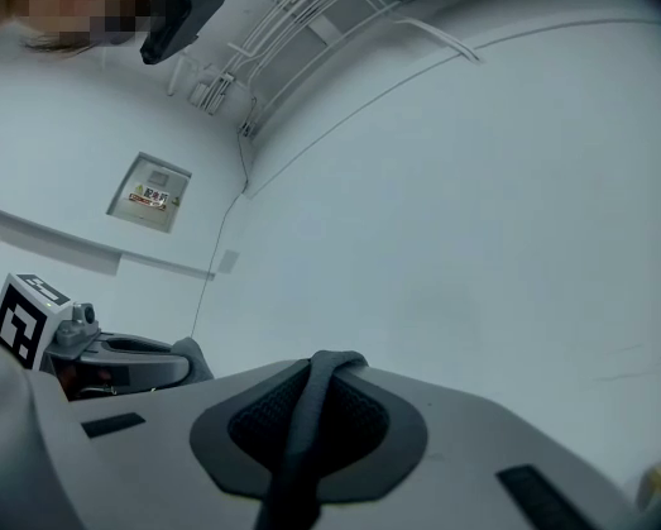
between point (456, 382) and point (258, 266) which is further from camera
Point (258, 266)
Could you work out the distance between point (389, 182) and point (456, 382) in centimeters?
59.8 cm
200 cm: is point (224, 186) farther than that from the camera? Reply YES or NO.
NO
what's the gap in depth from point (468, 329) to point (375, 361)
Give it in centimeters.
12.2 cm
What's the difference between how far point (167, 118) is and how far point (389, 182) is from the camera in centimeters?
47.6 cm
